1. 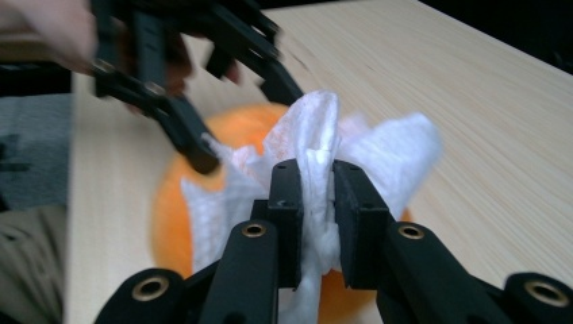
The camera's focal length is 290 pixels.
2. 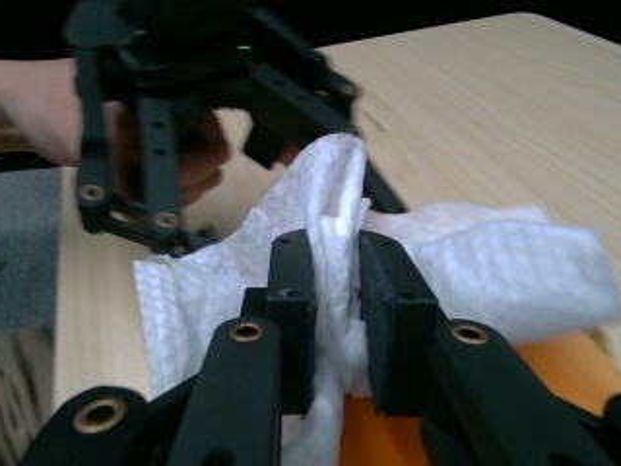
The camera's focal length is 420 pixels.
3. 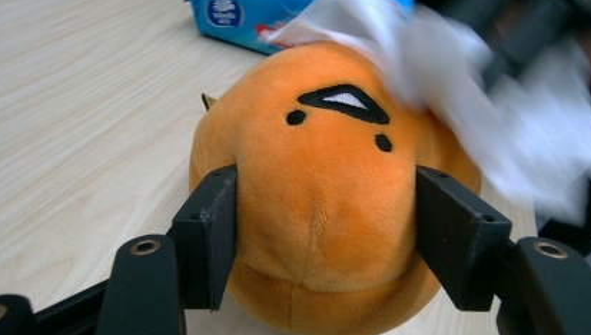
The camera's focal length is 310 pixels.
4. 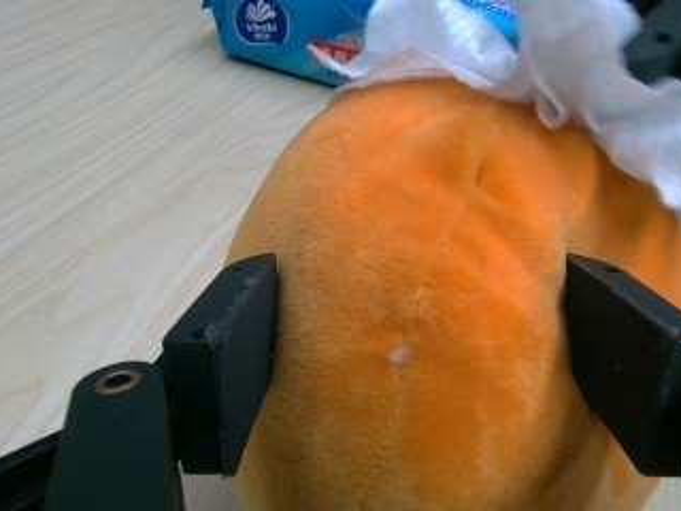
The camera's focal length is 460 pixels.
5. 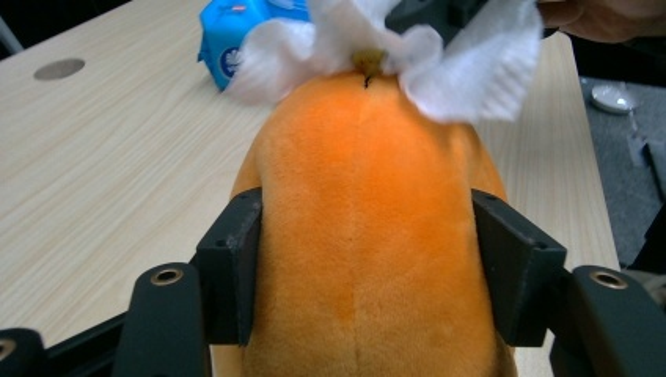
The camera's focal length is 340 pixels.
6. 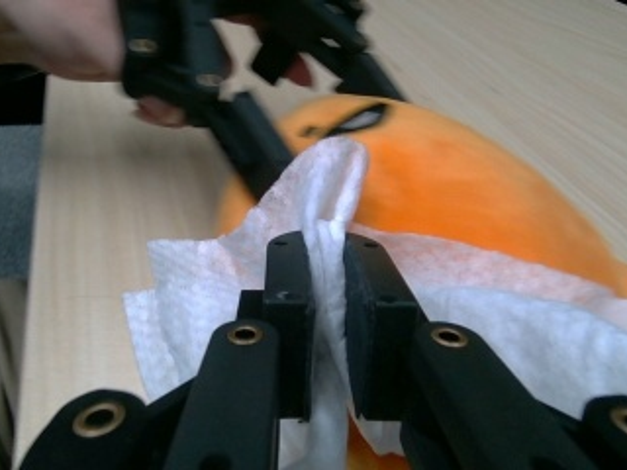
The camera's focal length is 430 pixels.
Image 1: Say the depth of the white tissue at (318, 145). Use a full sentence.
From where the picture was taken, the white tissue at (318, 145) is about 12 cm away.
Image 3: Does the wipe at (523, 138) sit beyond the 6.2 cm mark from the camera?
yes
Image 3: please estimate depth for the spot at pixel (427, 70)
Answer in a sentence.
The distance between the camera and the spot at pixel (427, 70) comes out to 9 cm.
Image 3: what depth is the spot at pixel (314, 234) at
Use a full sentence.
Looking through the camera, the spot at pixel (314, 234) is about 8 cm away.
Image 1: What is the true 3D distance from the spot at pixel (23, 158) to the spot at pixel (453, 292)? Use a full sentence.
Taking depth into account, the spot at pixel (23, 158) and the spot at pixel (453, 292) are 146 cm apart.
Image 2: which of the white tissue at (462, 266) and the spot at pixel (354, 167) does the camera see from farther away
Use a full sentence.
Of the white tissue at (462, 266) and the spot at pixel (354, 167), the one sitting further away is the spot at pixel (354, 167).
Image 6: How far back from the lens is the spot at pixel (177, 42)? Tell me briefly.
The depth of the spot at pixel (177, 42) is 15 cm.
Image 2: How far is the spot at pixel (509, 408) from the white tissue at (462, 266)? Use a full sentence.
The real-world distance between the spot at pixel (509, 408) and the white tissue at (462, 266) is approximately 6 cm.
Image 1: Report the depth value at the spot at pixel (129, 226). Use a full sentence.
Measured from the camera, the spot at pixel (129, 226) is 21 cm away.
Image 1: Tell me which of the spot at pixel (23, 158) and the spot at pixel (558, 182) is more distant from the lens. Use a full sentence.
Between the spot at pixel (23, 158) and the spot at pixel (558, 182), the object deeper in the scene is the spot at pixel (23, 158).
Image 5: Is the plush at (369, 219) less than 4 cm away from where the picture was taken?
no
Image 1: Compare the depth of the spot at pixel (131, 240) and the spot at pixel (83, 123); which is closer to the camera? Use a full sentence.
Of the spot at pixel (131, 240) and the spot at pixel (83, 123), the lower depth value goes to the spot at pixel (131, 240).
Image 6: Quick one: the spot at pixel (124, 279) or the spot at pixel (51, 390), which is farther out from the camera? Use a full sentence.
Checking the spot at pixel (51, 390) against the spot at pixel (124, 279), the farther from the camera turns out to be the spot at pixel (124, 279).
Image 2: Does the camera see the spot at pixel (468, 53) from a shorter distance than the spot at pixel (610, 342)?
no
